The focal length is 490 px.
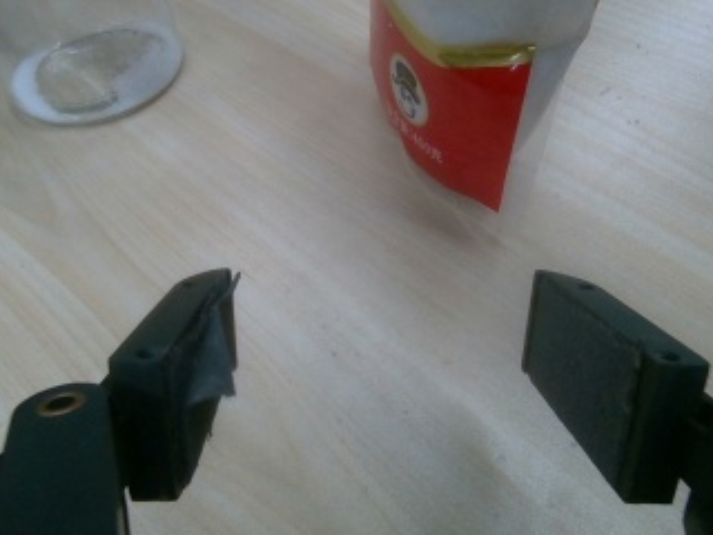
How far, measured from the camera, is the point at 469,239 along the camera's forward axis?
0.546 feet

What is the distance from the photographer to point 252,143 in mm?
193

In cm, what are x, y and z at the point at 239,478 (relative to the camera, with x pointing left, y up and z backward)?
(3.1, -5.5, -12.6)

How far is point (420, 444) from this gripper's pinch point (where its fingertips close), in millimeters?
46

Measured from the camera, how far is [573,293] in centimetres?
8.6

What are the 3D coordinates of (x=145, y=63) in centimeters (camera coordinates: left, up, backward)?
(9.4, 9.1, -21.0)

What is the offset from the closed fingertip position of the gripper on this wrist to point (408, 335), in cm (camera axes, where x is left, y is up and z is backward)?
(-1.2, -1.4, -3.5)

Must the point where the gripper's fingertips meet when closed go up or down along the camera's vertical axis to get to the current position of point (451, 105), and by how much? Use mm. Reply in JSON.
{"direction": "up", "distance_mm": 51}

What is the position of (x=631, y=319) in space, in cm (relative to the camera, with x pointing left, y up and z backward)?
(-4.3, -0.8, -7.7)

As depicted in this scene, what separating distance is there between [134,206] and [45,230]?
0.108 ft

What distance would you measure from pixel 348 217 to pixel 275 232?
2.7cm

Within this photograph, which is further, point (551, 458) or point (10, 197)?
point (10, 197)

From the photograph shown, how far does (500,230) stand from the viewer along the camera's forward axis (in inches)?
6.62

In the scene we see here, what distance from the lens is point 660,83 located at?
208 mm

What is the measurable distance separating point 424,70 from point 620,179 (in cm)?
9.4

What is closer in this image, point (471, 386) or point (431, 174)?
point (471, 386)

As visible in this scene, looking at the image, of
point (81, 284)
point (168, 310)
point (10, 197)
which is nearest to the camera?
point (168, 310)

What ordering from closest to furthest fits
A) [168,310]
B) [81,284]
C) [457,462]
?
[168,310] → [457,462] → [81,284]

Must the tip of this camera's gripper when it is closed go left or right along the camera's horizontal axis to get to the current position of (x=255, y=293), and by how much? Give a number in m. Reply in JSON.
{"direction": "left", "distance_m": 0.037}

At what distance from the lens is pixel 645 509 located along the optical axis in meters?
0.12

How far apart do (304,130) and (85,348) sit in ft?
0.38

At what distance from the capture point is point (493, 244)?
0.17 m

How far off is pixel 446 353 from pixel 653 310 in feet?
0.22

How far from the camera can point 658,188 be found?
0.583 feet

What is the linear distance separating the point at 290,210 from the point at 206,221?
0.101ft

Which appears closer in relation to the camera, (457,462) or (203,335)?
(203,335)

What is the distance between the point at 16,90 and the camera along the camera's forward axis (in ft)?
0.69
